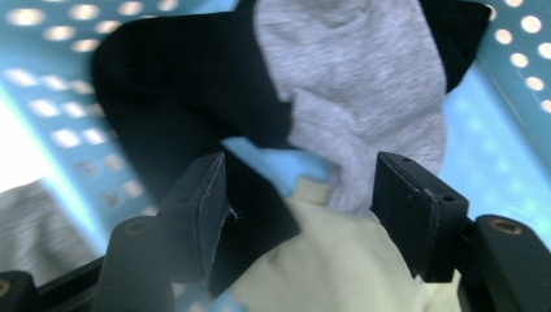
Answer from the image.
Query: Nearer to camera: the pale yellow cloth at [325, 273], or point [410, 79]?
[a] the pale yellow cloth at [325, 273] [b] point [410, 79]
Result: [b] point [410, 79]
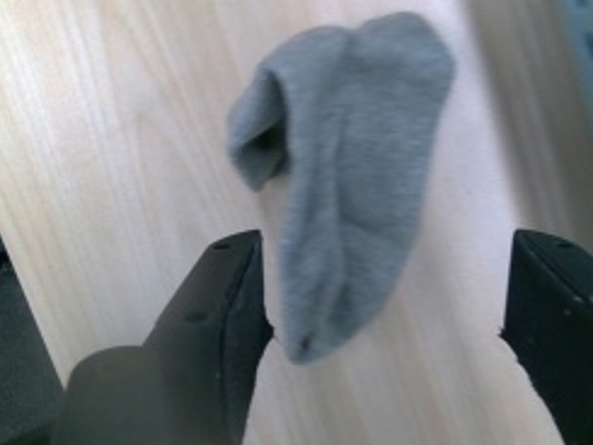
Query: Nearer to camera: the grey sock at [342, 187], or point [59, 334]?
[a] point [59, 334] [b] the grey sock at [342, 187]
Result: [b] the grey sock at [342, 187]
